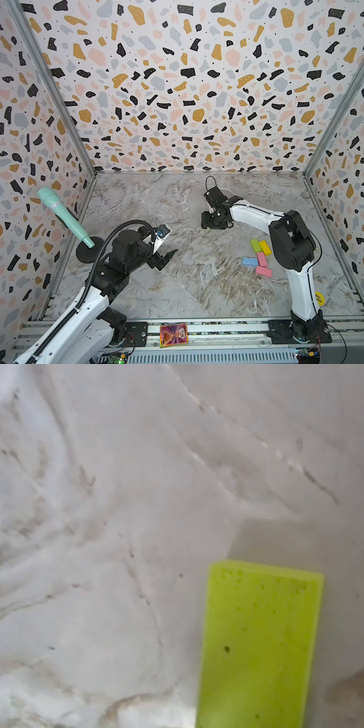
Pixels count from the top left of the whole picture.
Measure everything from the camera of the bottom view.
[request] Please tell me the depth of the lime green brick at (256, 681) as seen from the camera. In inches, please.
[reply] Estimated at 3.3 in.
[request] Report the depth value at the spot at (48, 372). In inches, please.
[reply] Around 5.0 in.
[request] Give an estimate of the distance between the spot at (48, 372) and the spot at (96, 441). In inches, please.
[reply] 1.0 in
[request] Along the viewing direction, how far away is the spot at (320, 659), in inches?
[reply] Roughly 3.7 in.
